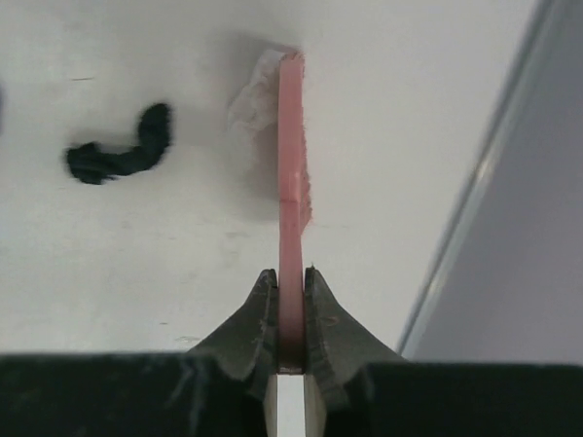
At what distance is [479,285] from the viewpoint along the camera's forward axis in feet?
1.273

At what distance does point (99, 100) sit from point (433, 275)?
0.304 meters

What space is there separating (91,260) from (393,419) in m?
0.283

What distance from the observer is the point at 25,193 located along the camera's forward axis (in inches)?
9.73

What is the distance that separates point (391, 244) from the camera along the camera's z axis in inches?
13.84

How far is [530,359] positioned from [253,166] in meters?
0.274

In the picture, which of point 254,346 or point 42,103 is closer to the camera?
point 254,346

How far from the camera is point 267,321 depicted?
0.095 metres

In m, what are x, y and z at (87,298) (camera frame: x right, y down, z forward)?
(-0.140, 0.055, 0.286)

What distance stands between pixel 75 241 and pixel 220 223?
0.093 m

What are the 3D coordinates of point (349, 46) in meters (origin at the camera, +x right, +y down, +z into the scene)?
(0.037, -0.110, 0.271)

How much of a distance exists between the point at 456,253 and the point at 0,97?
0.357 m

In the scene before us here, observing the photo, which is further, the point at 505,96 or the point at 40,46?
the point at 505,96

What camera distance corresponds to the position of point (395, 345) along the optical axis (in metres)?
0.408

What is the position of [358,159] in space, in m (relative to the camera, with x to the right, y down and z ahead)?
(0.049, -0.043, 0.306)

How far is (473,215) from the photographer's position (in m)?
0.367

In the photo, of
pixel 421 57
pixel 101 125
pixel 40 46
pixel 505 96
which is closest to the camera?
pixel 40 46

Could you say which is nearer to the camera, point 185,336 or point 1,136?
point 1,136

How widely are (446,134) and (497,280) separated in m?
0.146

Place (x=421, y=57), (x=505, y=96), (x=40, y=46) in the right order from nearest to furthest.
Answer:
(x=40, y=46) → (x=421, y=57) → (x=505, y=96)

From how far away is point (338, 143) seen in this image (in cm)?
29.7

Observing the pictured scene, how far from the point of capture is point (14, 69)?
8.70 inches

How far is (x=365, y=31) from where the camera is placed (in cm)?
27.0
